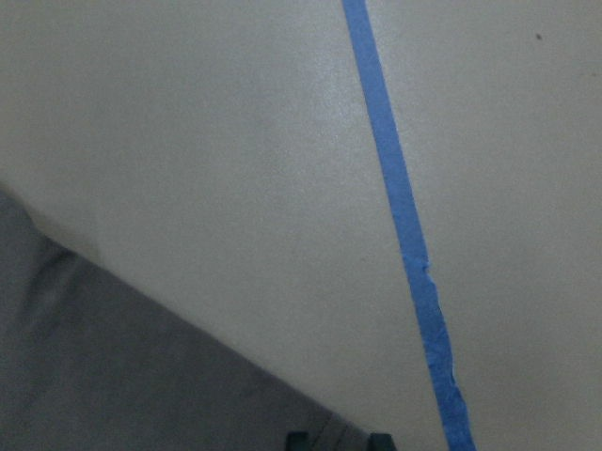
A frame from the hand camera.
### At what distance from the camera does pixel (483, 435) appear?
a. 81 mm
b. 301 mm
c. 156 mm
d. 42 mm
c

### So how far away from us is pixel (121, 74) in this picture?
a. 346 mm
b. 115 mm
c. 199 mm
d. 66 mm
c

### Estimate the camera's range to pixel (389, 137).
a. 111 mm
b. 185 mm
b

### Give me the range from the camera to pixel (500, 271).
a. 80 mm
b. 360 mm
c. 37 mm
d. 169 mm
d

### what is distance of pixel (294, 38) to the camera
a. 762 mm
b. 102 mm
c. 389 mm
d. 199 mm
d

### Please report the distance between the lens and pixel (383, 132).
a. 404 mm
b. 274 mm
c. 185 mm
c

### Depth reading at pixel (523, 307)?
a. 166 mm
b. 329 mm
c. 84 mm
d. 652 mm
a

### Q: distance between pixel (523, 307) and pixel (483, 435)?
a. 14 mm
b. 49 mm
c. 93 mm
d. 26 mm
b

